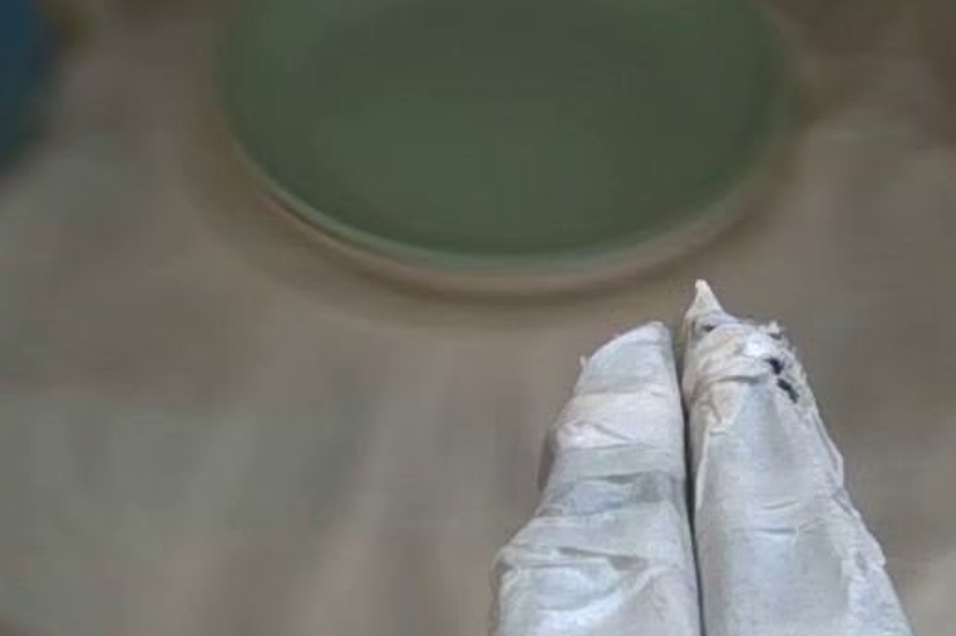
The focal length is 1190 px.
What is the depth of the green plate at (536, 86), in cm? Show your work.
Physical size ≈ 19.1 cm
Opposite edges: (226, 86), (783, 86)
Apparent size = 783 − 226 = 557 px
Depth = focal length × physical size ÷ apparent size = 1190 × 19.1 ÷ 557 = 40.8 cm
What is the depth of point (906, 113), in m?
0.420
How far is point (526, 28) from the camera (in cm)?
45.5
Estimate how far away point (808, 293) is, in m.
0.381
